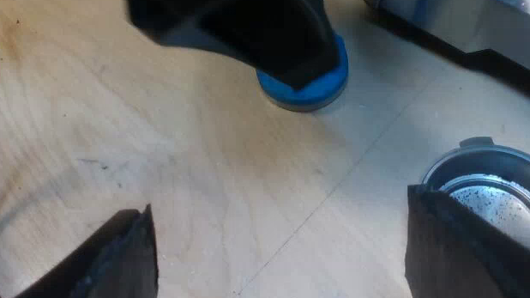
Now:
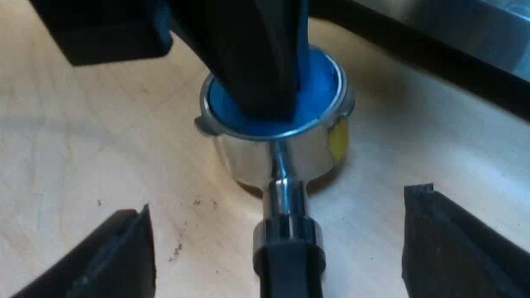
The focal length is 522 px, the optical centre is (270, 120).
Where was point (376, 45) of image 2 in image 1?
out of view
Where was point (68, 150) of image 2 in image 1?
[256, 243]
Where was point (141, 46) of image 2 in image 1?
moved
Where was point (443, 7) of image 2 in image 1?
out of view
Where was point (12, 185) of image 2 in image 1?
[211, 281]
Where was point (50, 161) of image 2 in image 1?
[241, 255]
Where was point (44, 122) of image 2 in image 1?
[228, 208]
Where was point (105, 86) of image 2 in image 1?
[278, 165]
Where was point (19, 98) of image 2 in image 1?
[199, 179]
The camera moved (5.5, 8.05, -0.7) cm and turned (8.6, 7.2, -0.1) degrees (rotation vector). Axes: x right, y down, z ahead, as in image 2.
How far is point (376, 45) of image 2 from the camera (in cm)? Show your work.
In image 1: out of view, so can't triangulate
Depth ≈ 28.9 cm
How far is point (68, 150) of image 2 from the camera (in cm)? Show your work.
In image 1: (256, 243)
Lens distortion: small
With the camera's turn undone = (256, 243) rotated by (-8.6, -7.2, 0.1) degrees = (187, 331)
Shift in y = 331 - 150 = 181 px
Pixels from centre = 331 - 120 = 211 px
Depth = (focal length · move down - pixels from centre · move ahead) / shift = (522 · 8.05 - 211 · (-0.7)) / 181 = (4202.1 - (-147.7)) / 181 = 4349.8 / 181 = 24.0 cm
